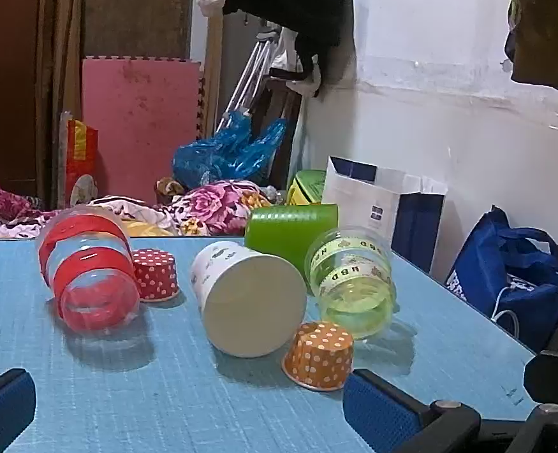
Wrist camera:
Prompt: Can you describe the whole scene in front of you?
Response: Several cups lie on their sides on a blue surface, including clear red, white, green and clear yellow-green ones, along with two small baking-style cups. Behind them are colorful fabrics, a few bags and a reddish panel, with a pale wall on the right. Dark gripper parts show at the lower edges of the view.

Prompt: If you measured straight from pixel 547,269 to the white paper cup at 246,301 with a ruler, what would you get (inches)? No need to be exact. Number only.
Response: 25

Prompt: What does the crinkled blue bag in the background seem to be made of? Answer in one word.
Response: Plastic

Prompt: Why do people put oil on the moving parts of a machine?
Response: Oil reduces friction, so the parts move smoothly and wear out more slowly.

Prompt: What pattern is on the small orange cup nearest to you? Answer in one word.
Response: Dots

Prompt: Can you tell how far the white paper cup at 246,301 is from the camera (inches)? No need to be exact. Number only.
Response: 12

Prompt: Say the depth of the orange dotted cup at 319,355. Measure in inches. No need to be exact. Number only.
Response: 11

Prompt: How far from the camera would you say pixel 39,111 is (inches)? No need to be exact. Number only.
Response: 85

